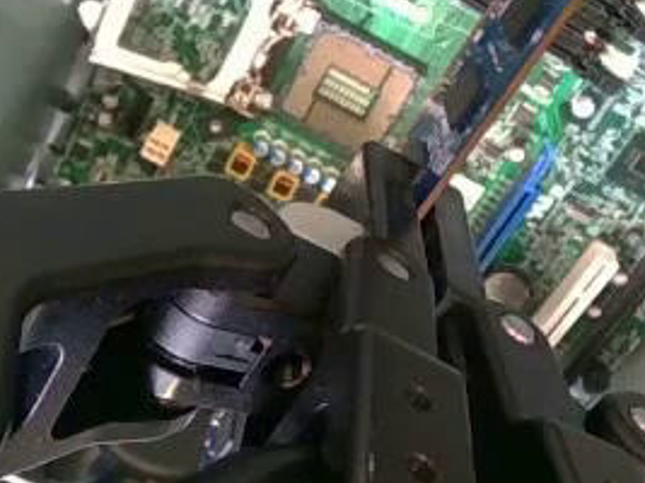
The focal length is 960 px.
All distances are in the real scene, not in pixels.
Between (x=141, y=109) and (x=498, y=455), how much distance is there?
0.928 ft

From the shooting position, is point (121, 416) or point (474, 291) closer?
point (121, 416)

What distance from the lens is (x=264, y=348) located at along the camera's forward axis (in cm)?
11.7

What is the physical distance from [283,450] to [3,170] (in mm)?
281

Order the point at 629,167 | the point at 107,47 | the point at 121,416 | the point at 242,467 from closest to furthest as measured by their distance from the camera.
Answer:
the point at 242,467, the point at 121,416, the point at 107,47, the point at 629,167

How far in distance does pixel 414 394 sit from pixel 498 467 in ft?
0.051

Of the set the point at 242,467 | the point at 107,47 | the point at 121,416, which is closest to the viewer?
the point at 242,467

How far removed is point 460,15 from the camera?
333 mm

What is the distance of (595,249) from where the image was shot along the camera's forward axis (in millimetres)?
364

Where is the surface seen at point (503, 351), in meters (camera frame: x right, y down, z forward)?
(0.023, 0.014, 0.119)

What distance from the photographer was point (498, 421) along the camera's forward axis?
0.107m

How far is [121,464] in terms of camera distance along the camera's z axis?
282 mm

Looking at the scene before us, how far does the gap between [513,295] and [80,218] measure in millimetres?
299

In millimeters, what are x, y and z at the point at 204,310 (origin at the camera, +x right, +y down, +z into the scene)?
(-13, 8, 111)

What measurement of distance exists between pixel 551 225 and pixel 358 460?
0.300m

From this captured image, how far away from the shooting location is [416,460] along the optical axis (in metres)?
0.086

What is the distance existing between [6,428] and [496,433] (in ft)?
0.181

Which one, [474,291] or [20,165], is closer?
[474,291]

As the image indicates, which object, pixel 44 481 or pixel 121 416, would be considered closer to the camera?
pixel 121 416

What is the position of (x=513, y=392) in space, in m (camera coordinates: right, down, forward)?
(0.022, 0.018, 0.110)

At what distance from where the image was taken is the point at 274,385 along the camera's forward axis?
12.0 centimetres

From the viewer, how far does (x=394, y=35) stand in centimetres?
33.9

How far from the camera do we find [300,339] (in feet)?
0.390
